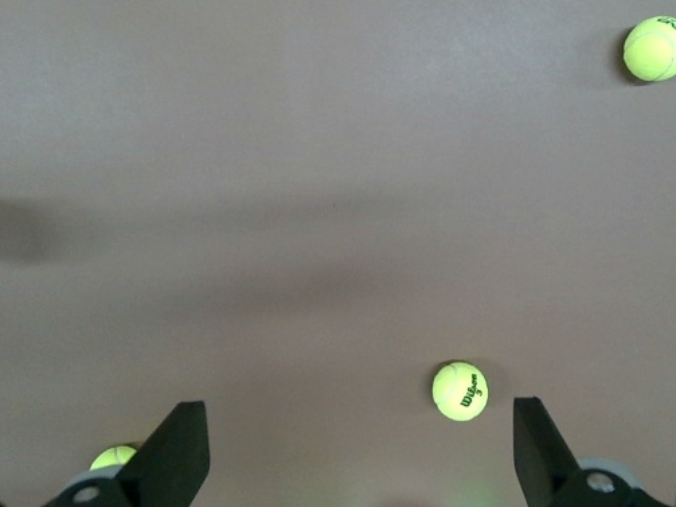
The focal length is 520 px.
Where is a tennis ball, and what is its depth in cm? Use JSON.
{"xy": [659, 46], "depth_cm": 53.5}
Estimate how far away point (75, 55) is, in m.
0.605
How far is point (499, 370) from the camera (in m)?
0.673
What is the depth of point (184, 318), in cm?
66.9
